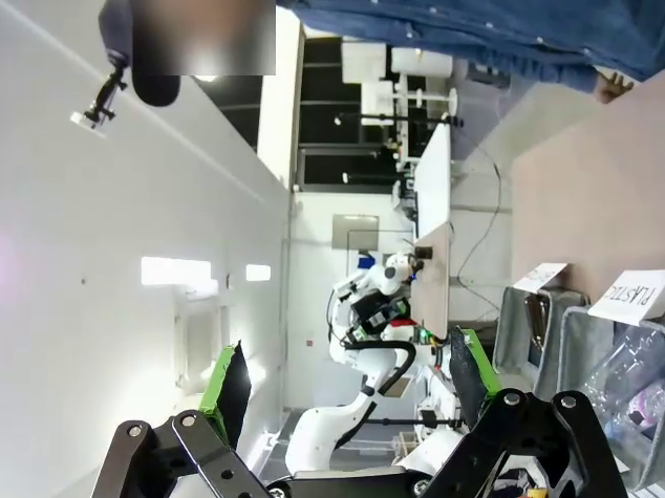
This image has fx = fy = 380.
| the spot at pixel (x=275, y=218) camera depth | 17 ft |
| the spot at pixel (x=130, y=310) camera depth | 7 ft |
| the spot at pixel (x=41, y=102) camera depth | 4 ft |
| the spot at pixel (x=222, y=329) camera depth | 11 ft |
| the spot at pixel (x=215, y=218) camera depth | 11 ft |
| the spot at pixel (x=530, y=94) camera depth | 9 ft |
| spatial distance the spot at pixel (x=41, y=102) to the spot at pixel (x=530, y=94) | 11 ft |
